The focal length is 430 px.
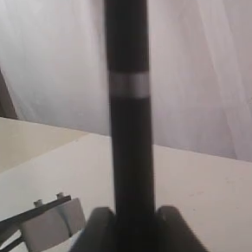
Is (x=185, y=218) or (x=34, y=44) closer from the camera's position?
(x=185, y=218)

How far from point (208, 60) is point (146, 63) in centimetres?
71.9

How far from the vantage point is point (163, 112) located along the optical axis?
0.976 m

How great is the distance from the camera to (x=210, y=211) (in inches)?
20.51

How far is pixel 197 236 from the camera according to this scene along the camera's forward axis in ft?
1.562

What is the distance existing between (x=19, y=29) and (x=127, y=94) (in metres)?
1.658

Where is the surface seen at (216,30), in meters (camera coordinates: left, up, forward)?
(-0.156, 0.165, 0.742)

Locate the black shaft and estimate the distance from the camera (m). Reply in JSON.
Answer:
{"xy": [129, 23], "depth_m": 0.089}

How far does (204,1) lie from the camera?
741 millimetres

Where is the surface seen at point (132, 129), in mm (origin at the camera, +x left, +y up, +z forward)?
(-2, -1, 94)

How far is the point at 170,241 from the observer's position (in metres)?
0.095

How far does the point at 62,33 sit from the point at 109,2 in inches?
49.65

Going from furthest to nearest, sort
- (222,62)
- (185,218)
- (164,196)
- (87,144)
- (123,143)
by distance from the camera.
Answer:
(87,144) → (222,62) → (164,196) → (185,218) → (123,143)

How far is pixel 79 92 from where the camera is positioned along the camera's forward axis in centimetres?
134.8

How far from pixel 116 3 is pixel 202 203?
48.5cm

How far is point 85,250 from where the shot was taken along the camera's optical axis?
0.093m

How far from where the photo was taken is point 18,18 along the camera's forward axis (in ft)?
5.331

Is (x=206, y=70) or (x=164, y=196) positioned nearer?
(x=164, y=196)
